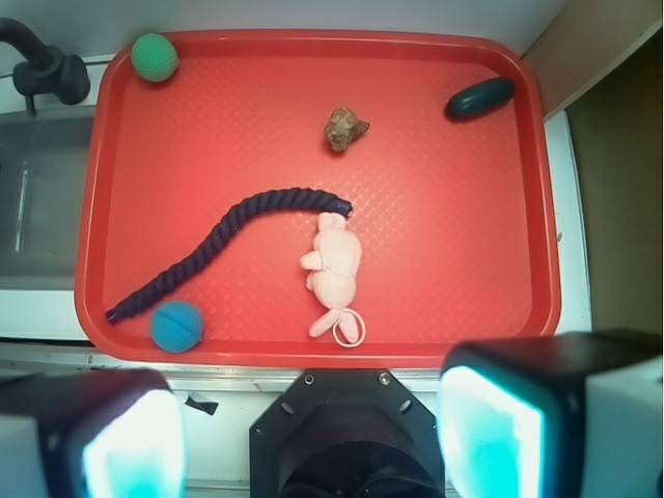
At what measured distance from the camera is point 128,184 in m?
0.309

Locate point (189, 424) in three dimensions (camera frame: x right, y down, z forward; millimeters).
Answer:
(-109, 147, 288)

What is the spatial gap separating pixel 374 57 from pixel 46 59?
30.0 centimetres

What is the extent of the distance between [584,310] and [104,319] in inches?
17.30

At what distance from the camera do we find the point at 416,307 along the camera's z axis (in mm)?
302

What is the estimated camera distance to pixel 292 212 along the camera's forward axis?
0.306 metres

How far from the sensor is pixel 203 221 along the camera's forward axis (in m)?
0.307

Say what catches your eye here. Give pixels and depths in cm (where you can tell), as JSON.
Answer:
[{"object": "blue rope", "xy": [224, 233]}, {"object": "pink plush", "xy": [334, 267], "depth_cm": 26.9}, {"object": "blue crocheted ball", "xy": [176, 327], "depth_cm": 25.4}]

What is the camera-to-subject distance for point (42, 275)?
0.302 m

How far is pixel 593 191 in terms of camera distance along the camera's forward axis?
1.013ft

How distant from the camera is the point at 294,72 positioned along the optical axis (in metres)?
0.322

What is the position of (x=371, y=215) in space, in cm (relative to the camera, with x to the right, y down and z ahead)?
(5.1, -3.5, 31.0)

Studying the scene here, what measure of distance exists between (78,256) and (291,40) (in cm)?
27.3

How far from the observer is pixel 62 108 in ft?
1.040

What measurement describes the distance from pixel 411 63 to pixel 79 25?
1.045 feet
